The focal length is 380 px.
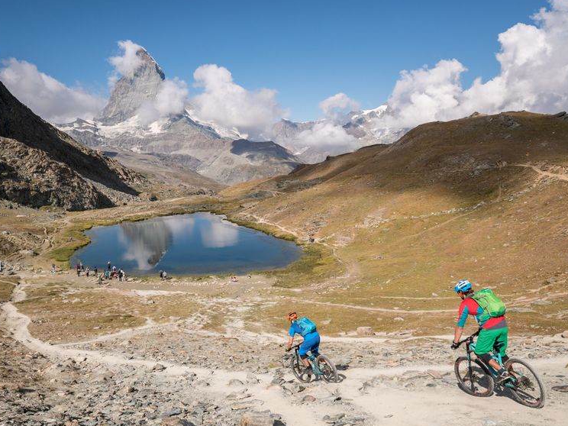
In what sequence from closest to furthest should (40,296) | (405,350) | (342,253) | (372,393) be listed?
1. (372,393)
2. (405,350)
3. (40,296)
4. (342,253)

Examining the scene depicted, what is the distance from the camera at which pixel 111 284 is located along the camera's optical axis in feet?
190

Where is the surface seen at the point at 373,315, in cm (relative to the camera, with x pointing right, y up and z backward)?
(822, -964, -3616)

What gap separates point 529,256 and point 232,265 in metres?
51.0

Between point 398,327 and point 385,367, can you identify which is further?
point 398,327

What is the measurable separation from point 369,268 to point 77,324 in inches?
1685

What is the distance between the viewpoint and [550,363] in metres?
17.5

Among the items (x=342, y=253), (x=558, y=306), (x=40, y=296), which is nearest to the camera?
(x=558, y=306)

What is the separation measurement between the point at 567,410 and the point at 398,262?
159 ft

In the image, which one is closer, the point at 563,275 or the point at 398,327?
the point at 398,327

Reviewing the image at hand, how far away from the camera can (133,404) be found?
1539cm

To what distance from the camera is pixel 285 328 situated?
33877 millimetres

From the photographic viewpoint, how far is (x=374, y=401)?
14581 millimetres

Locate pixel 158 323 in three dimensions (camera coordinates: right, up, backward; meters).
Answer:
(-12.57, -11.02, -36.43)

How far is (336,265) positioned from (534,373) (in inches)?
2202

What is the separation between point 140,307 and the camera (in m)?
43.5

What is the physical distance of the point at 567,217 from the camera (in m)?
50.3

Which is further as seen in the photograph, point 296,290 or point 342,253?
point 342,253

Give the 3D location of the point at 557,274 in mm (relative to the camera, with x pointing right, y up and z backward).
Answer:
(25734, -5879, -38472)

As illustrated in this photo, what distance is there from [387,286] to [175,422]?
3911 centimetres

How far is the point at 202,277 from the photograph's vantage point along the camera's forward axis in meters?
65.4

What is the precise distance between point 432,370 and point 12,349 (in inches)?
1036

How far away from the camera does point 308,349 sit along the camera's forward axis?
17269 millimetres
